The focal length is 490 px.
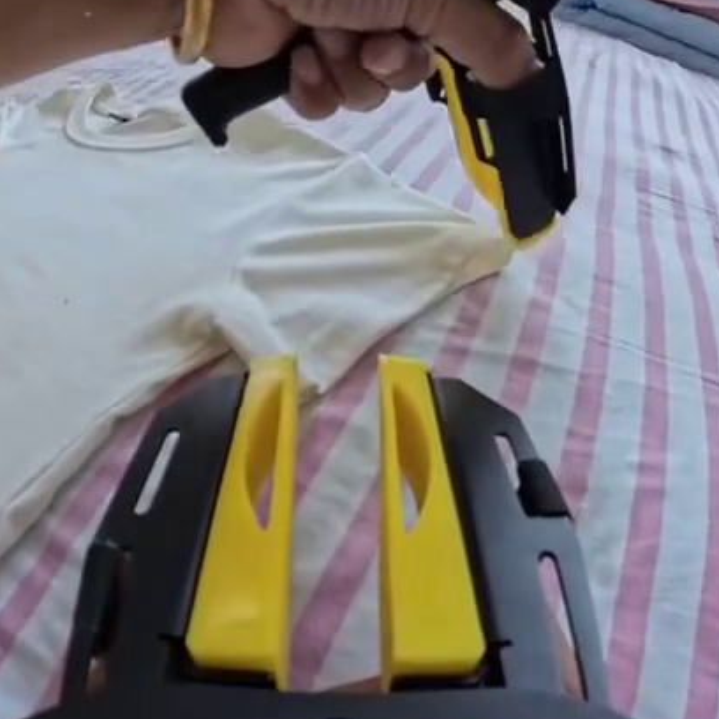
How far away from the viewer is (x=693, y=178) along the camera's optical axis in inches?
20.81

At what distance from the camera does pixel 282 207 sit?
0.396m

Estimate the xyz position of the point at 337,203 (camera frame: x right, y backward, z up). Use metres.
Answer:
(-0.018, -0.400, 0.130)

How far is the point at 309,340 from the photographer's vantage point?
29.4cm

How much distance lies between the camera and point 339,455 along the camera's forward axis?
0.827 feet

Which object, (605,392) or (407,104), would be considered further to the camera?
(407,104)

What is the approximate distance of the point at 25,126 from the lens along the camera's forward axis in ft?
1.808

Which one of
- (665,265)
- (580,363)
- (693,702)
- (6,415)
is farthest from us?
(665,265)

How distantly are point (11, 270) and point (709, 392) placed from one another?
0.528m

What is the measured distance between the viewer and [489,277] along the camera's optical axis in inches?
14.08

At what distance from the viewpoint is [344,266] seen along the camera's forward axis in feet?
1.119

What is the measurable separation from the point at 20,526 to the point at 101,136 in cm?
47.8

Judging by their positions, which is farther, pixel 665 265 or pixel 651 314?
pixel 665 265

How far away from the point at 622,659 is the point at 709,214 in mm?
502

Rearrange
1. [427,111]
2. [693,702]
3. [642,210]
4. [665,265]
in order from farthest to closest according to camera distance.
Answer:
[427,111], [642,210], [665,265], [693,702]

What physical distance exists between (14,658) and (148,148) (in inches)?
19.27

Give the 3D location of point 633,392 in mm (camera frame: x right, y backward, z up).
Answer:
(173, -285, -20)

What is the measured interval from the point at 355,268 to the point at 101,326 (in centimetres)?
17.7

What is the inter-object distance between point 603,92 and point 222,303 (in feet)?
2.592

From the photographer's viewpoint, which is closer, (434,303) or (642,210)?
(434,303)

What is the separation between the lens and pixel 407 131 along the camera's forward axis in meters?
0.544

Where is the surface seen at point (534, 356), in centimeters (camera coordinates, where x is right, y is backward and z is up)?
(11.2, -30.4, 0.2)

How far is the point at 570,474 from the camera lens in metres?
0.244
